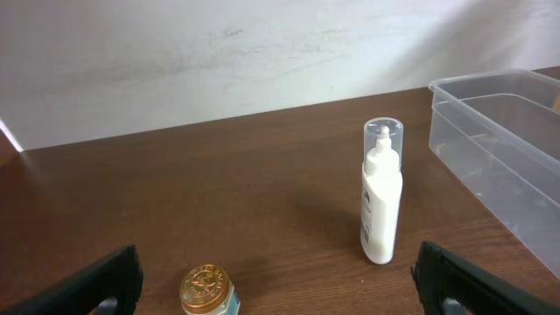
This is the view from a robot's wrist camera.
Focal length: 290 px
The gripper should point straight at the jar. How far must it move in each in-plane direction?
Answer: left 56 mm, down 117 mm
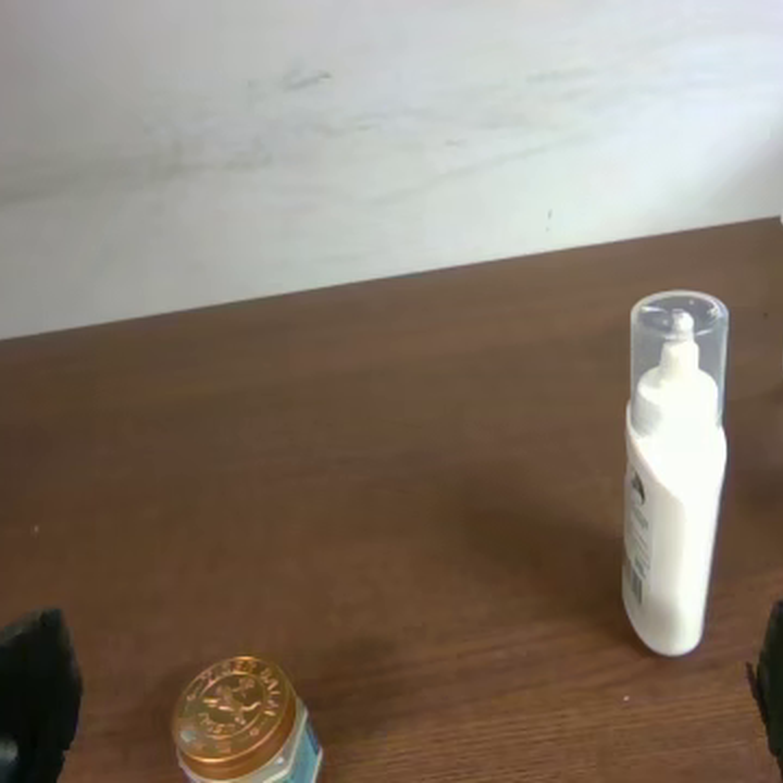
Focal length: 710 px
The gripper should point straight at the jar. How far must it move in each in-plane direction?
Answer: left 57 mm, down 121 mm
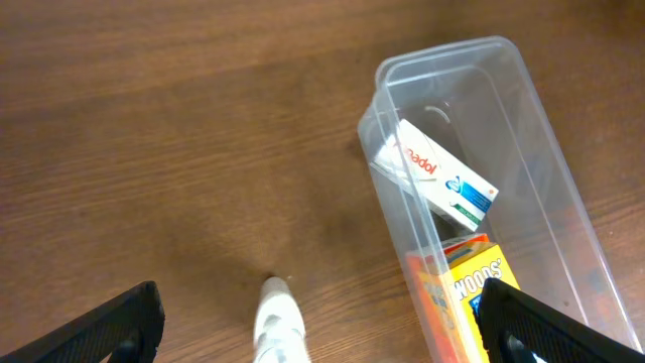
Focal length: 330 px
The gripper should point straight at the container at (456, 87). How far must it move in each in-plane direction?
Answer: right 136 mm, up 13 mm
